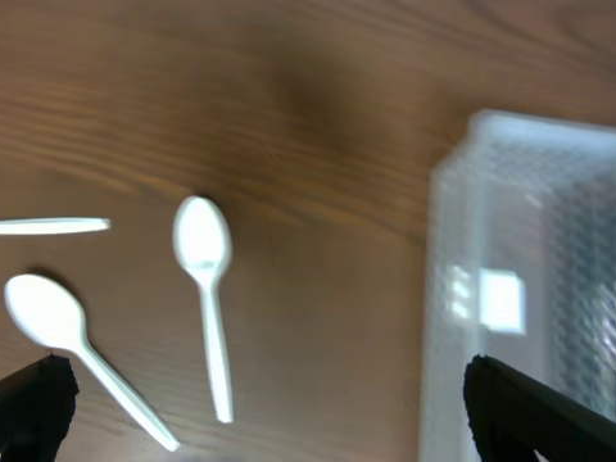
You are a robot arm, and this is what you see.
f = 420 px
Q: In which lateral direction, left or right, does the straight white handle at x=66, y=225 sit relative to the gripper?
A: Left.
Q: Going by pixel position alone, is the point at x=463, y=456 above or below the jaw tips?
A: Below.
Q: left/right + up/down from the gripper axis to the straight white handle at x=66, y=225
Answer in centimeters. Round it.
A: 16 centimeters left, 7 centimeters down.
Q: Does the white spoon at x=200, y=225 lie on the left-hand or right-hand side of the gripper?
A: Left.
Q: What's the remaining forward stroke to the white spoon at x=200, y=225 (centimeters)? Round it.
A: About 22 centimeters.
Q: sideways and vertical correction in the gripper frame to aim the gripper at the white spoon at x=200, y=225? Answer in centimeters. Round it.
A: 5 centimeters left, 7 centimeters down.
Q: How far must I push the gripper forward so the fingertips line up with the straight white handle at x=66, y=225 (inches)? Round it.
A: About 9 inches.
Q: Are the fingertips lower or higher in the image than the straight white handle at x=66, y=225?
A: Lower.
